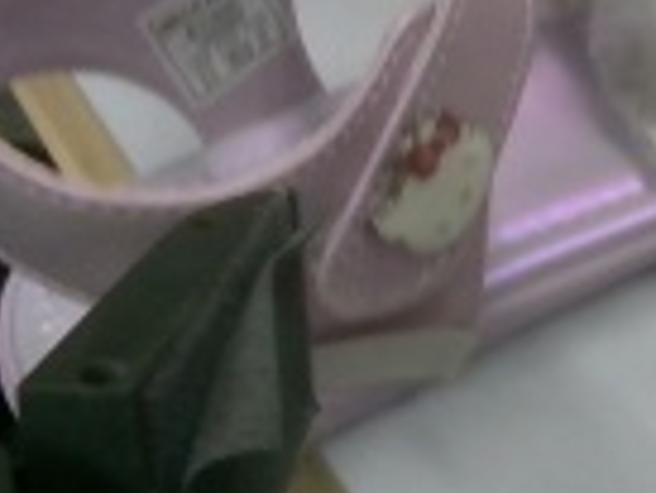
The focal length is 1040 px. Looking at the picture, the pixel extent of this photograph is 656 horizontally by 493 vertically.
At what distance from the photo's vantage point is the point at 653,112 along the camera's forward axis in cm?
14.9

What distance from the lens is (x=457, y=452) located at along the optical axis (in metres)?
0.151

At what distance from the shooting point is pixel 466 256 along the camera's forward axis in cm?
12.5

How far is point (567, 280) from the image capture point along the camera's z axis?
0.493ft

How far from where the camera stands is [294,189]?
0.113 metres

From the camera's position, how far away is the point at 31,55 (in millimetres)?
150

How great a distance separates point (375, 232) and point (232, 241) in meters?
0.030

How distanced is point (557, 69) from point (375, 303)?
64mm

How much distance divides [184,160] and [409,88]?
0.088 metres

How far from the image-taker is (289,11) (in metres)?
0.167

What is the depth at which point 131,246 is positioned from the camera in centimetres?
10.2

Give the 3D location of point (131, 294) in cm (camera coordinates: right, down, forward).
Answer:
(-1.4, 0.3, 8.2)

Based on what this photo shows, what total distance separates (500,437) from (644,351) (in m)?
0.026

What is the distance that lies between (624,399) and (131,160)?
0.099m

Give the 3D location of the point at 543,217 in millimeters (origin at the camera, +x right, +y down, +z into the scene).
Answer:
(32, -4, 152)

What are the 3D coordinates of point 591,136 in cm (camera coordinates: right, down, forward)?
(4.1, -1.7, 15.7)

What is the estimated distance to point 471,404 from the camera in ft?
0.511
